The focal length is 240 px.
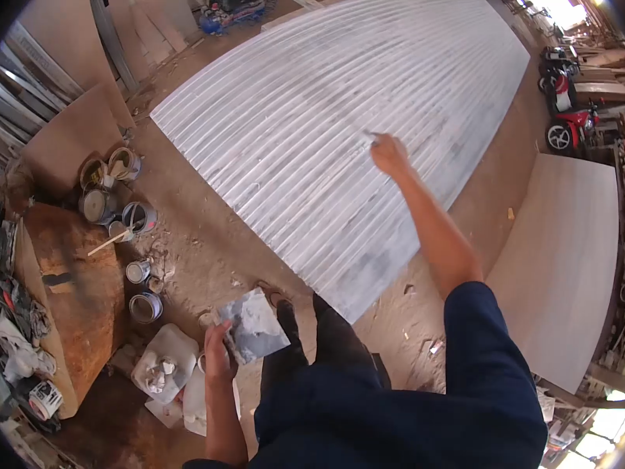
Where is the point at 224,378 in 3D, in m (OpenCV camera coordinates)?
(-0.153, 0.249, 0.342)

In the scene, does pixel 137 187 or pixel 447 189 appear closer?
pixel 447 189

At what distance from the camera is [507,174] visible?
5.853ft

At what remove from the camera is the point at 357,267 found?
55.7 cm

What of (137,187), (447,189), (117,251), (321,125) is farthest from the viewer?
(137,187)

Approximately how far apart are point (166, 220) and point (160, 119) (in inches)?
32.82

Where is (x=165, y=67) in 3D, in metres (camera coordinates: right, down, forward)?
(-0.911, -1.023, 0.999)

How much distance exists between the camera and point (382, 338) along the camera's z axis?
1.429 meters

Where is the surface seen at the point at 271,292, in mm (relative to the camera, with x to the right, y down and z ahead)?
(-219, 305, 1239)

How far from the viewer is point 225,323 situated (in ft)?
1.153

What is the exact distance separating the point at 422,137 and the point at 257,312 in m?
0.606

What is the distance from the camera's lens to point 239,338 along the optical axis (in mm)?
368

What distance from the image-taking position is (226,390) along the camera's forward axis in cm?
34.3

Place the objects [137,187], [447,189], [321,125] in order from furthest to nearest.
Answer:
[137,187]
[447,189]
[321,125]

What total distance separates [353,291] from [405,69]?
677 millimetres

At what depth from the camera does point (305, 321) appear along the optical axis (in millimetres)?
1405

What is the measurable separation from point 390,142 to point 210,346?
50.1 centimetres

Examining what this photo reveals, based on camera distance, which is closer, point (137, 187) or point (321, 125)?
point (321, 125)

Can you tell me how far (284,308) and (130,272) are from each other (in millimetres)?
838

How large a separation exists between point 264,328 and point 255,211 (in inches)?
9.60

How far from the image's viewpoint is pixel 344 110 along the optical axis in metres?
0.532

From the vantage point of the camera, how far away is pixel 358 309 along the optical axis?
1.860 feet

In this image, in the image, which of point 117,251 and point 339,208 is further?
point 117,251
